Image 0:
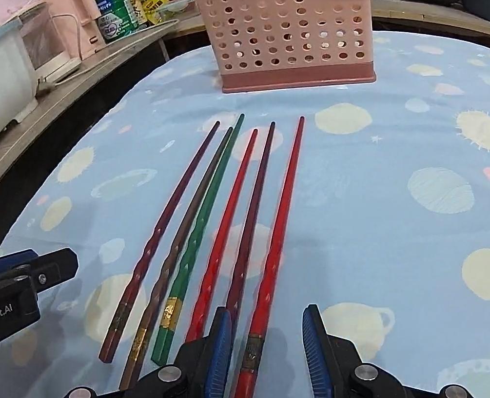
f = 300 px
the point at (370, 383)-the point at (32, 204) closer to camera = the point at (370, 383)
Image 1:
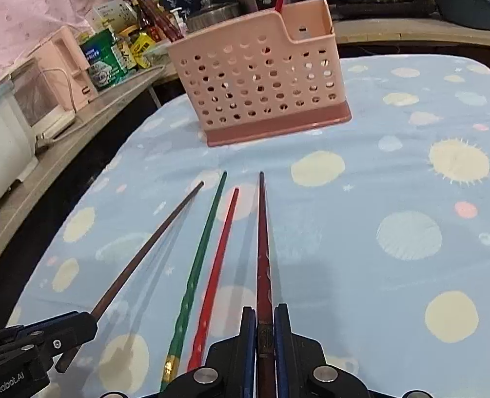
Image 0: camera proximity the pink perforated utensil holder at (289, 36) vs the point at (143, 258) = the point at (143, 258)
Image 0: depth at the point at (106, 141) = 36.5 centimetres
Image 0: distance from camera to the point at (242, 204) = 21.4 centimetres
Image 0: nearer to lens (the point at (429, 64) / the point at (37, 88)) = the point at (429, 64)
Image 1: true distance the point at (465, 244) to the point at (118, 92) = 74.2 centimetres
